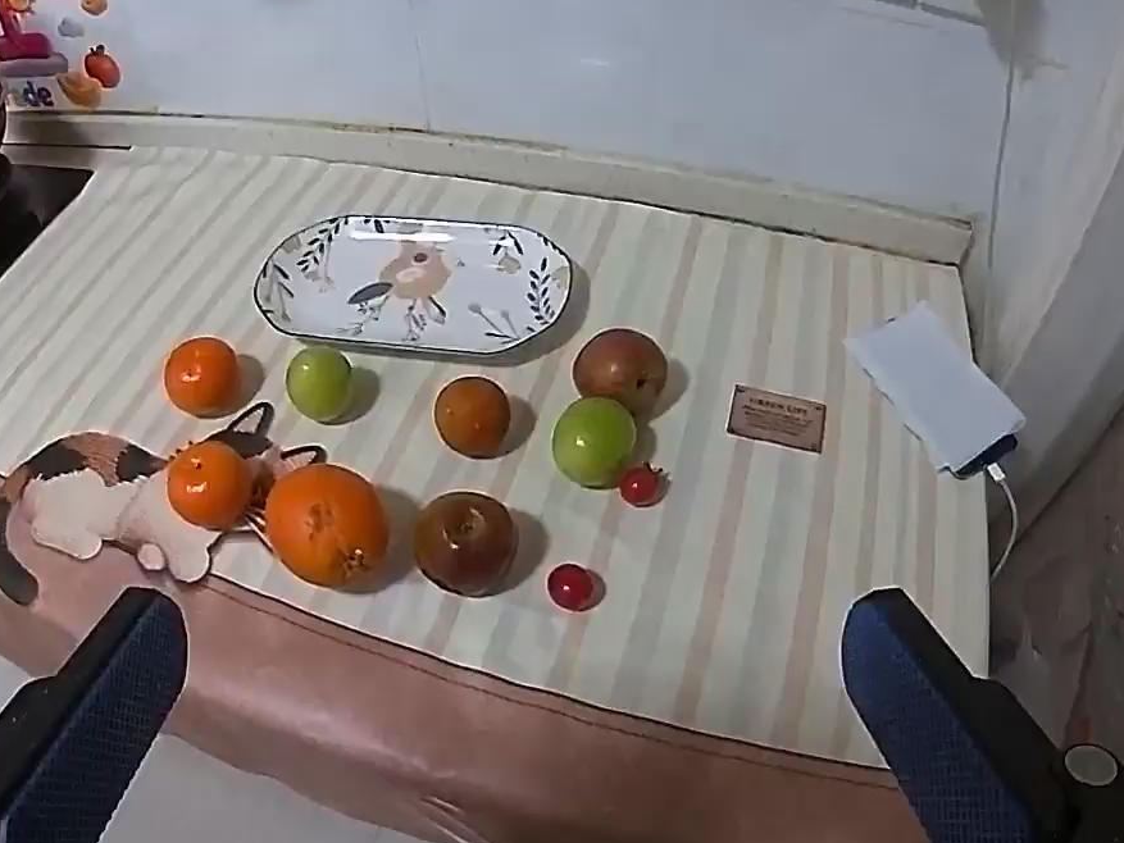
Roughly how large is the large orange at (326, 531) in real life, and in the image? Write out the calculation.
Physical size ≈ 7.8 cm
Opposite edges: (326, 464), (326, 587)
Size in pixels = 587 − 464 = 123 px
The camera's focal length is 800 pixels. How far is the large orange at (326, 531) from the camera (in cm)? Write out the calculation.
Depth = focal length × physical size ÷ size in pixels = 800 × 7.8 ÷ 123 = 50.7 cm
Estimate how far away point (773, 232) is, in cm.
72.6
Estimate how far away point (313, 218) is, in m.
0.781
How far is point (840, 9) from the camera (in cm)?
55.9
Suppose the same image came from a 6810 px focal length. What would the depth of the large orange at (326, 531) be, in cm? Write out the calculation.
Depth = focal length × physical size ÷ size in pixels = 6810 × 7.8 ÷ 123 = 431.9 cm
